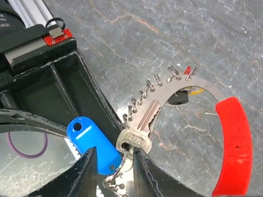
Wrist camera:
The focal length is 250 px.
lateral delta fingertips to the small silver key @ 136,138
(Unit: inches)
Right: 0.6 inches.
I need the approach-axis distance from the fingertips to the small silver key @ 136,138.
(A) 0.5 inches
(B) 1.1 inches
B
